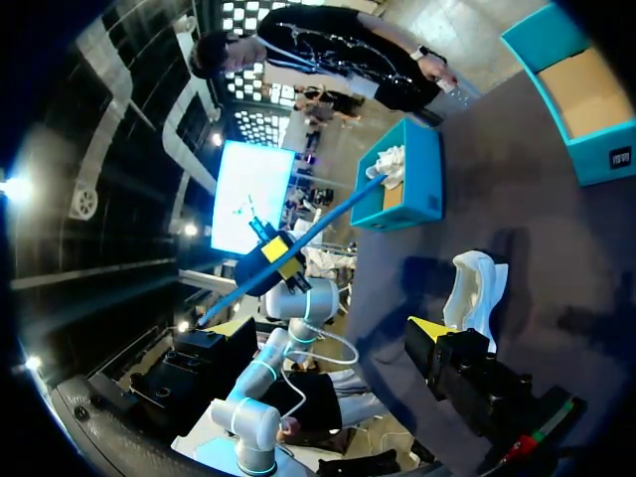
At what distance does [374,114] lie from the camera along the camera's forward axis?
3294 mm

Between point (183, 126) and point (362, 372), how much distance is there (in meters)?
6.720

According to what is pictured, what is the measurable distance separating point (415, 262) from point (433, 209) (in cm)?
18.4

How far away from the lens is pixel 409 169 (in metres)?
0.503

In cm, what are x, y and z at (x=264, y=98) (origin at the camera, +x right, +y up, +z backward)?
(-229.1, 496.5, -561.7)

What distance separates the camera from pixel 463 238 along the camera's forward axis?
0.444 metres

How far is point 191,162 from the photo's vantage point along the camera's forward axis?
4.992m

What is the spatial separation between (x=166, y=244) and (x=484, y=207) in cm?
672.4

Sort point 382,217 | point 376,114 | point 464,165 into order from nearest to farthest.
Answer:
point 464,165, point 382,217, point 376,114

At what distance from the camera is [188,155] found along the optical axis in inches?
187.89

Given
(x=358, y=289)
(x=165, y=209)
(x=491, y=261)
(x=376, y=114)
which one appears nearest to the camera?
(x=491, y=261)

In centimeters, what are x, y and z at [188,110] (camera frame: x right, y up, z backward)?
(-412.3, 383.5, -401.2)

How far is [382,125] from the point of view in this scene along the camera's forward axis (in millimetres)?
2914

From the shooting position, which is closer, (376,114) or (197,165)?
(376,114)

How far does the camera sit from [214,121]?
17.696ft

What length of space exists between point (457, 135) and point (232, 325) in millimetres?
673

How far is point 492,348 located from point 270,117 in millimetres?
8037

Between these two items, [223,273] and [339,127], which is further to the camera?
[223,273]

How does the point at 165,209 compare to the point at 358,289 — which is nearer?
the point at 358,289

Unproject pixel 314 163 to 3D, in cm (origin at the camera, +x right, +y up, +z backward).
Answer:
(-58.7, 271.7, -665.5)

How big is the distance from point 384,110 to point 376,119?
31.0 centimetres

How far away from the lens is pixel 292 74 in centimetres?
443.6

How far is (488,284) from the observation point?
0.290 m
